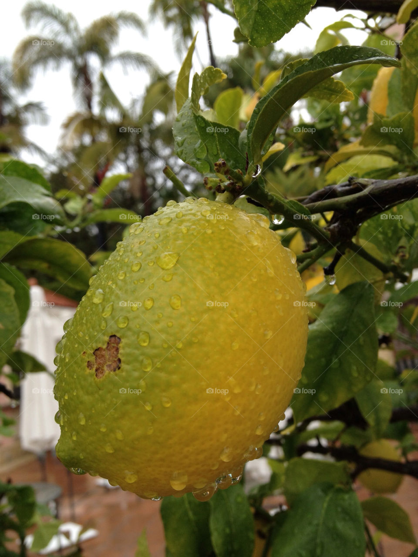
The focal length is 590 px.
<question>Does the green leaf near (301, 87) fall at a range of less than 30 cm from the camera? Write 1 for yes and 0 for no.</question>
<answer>1</answer>
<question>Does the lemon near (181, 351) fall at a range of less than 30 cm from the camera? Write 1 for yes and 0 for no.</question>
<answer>1</answer>
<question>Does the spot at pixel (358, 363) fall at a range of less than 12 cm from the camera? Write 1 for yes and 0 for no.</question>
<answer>0</answer>
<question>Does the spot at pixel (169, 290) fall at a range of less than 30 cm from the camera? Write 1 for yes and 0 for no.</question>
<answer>1</answer>
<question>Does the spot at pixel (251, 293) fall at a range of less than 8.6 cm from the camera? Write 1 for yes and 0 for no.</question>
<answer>0</answer>
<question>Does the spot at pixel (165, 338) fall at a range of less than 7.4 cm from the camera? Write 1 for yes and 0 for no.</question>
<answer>0</answer>
